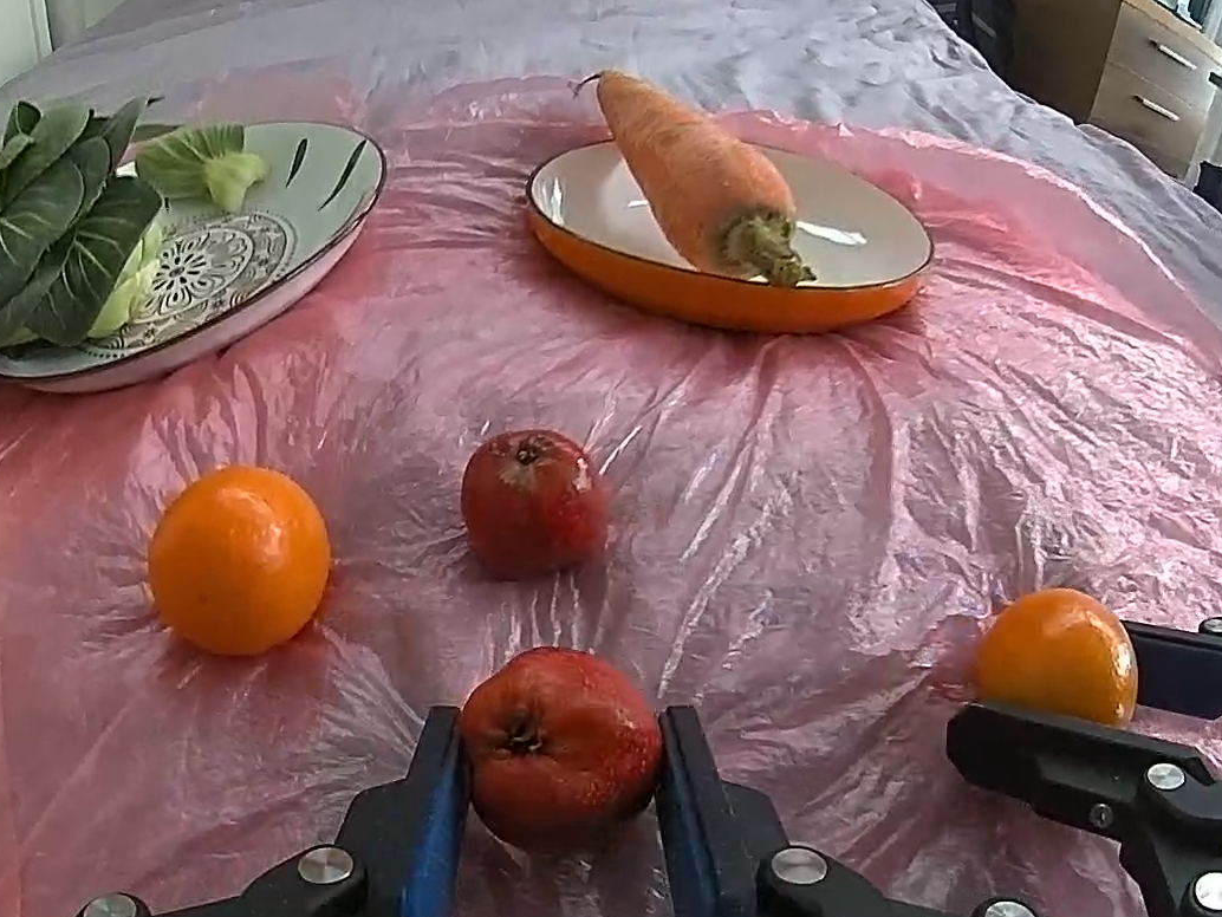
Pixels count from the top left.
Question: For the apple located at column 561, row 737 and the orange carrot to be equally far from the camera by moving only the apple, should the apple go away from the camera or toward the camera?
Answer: away from the camera

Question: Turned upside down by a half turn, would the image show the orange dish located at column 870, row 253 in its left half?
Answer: yes

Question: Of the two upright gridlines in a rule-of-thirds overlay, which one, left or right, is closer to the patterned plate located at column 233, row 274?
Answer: left

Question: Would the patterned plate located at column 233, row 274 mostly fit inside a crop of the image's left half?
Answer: yes

